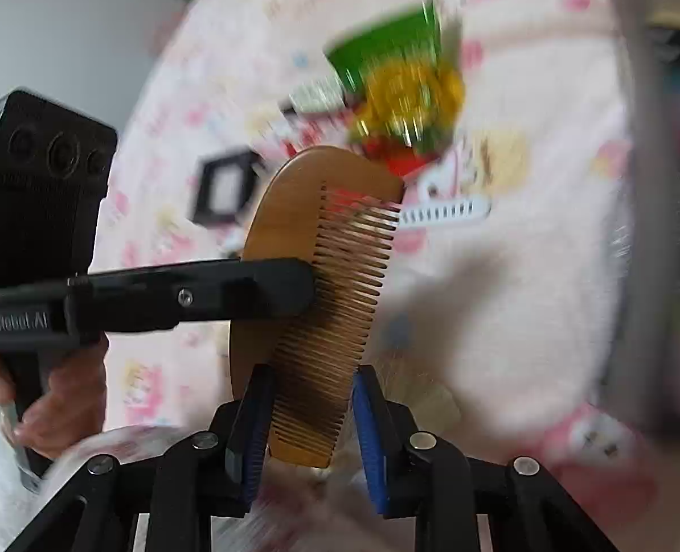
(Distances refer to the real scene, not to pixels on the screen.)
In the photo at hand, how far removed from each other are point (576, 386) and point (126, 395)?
448 mm

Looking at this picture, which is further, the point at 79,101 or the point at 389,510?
the point at 79,101

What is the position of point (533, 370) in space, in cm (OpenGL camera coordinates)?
(8.3, -3.9, -12.9)

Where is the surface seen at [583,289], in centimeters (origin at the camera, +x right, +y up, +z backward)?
(10.4, -0.5, -12.4)

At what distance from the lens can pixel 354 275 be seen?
4.44 inches

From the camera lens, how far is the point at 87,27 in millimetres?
1271

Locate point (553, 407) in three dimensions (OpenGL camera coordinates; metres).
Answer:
(0.090, -0.054, -0.119)

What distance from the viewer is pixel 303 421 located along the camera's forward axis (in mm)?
127

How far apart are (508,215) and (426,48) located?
13.6 cm

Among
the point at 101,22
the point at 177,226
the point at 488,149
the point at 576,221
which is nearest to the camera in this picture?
the point at 576,221

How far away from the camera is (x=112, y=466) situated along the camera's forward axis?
0.06m

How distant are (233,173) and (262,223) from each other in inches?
9.02

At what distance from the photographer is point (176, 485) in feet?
0.19

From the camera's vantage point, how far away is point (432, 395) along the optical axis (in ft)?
0.51

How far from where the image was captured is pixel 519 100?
16.4 centimetres

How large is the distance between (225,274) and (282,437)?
0.07m

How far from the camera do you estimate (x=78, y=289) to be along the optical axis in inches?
3.04

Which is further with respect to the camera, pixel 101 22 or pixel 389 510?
pixel 101 22

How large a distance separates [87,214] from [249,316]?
12.2cm

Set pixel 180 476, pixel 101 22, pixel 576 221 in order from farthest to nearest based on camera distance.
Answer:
pixel 101 22, pixel 576 221, pixel 180 476

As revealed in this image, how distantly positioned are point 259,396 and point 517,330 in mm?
110

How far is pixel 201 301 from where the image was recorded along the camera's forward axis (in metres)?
0.10
